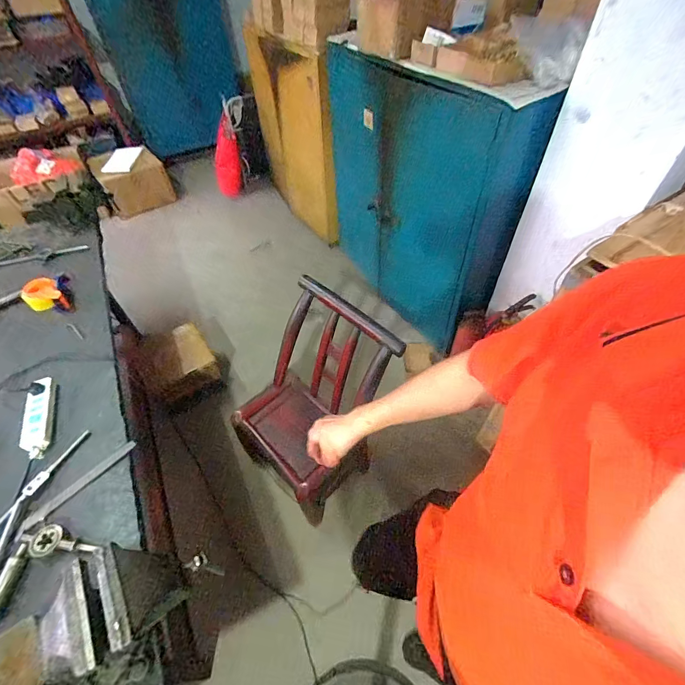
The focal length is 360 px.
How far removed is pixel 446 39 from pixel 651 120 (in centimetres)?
59.4

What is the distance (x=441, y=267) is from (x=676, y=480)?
1351 millimetres

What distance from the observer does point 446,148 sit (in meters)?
1.078

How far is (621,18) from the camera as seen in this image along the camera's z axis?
2.660ft

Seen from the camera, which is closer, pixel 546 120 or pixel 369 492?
pixel 546 120

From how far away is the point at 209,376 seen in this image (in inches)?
62.38

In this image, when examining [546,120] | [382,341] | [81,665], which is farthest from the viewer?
[546,120]

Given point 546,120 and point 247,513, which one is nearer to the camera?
point 546,120

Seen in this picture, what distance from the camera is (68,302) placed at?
1172 mm

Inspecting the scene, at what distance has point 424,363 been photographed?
1.813m

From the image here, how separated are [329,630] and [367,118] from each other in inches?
67.06

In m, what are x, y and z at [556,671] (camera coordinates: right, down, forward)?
(0.132, 0.202, 0.223)

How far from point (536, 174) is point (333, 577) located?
149.2 centimetres

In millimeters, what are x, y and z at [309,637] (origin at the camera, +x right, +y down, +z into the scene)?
(-96, 860, 1057)

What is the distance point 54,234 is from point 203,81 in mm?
1499

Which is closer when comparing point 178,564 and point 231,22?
point 178,564

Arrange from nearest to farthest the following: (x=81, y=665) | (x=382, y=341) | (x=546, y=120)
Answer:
(x=81, y=665)
(x=382, y=341)
(x=546, y=120)

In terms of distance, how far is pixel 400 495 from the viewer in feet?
4.484

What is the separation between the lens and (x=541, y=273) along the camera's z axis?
1253 millimetres

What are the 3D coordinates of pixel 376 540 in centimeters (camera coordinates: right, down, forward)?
(7.3, 41.9, 76.6)

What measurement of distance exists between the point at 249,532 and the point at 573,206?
4.875 feet

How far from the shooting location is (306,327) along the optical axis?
1771 mm

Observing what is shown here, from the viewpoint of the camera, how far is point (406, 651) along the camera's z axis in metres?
1.064
